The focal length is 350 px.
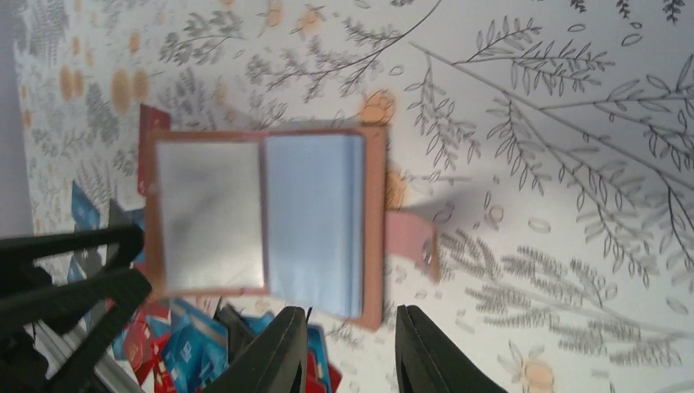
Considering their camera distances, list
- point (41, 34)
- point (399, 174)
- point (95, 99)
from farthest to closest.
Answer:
point (41, 34)
point (95, 99)
point (399, 174)

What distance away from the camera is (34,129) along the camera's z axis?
0.504m

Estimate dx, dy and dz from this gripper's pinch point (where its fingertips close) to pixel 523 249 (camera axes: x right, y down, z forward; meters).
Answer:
(0.068, -0.014, 0.045)

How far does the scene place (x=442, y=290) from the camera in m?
0.163

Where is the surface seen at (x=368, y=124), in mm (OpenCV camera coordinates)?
(10, -37, 176)

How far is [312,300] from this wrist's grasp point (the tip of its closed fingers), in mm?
105

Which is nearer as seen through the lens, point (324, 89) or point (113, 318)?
point (113, 318)

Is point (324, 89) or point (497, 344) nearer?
point (497, 344)

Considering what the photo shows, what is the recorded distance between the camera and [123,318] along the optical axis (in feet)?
0.519

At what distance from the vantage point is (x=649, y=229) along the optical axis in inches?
4.59

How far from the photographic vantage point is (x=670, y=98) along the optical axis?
110 millimetres

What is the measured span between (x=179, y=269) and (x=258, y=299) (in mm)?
57

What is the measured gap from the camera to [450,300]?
16.1 cm

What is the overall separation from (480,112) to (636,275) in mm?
80

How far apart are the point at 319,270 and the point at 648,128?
150mm

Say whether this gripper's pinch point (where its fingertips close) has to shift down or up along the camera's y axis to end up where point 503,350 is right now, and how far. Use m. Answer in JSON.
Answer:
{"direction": "down", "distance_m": 0.031}

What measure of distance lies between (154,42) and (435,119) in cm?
25.6

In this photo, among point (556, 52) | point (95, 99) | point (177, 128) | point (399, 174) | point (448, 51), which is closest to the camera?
point (556, 52)

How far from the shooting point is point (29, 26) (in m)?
0.461

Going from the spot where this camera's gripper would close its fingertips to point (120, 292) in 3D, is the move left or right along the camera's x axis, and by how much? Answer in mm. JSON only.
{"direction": "left", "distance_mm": 105}

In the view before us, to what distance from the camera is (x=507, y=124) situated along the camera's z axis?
0.138 meters

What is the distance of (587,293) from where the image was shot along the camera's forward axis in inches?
5.08

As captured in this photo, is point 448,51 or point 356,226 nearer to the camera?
point 448,51

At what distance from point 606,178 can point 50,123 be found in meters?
0.602

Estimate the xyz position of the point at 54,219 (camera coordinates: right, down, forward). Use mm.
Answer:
(-425, 28, 502)

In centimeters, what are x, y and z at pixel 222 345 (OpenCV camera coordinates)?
(-9.8, 11.3, 27.0)

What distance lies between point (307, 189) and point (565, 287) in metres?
0.125
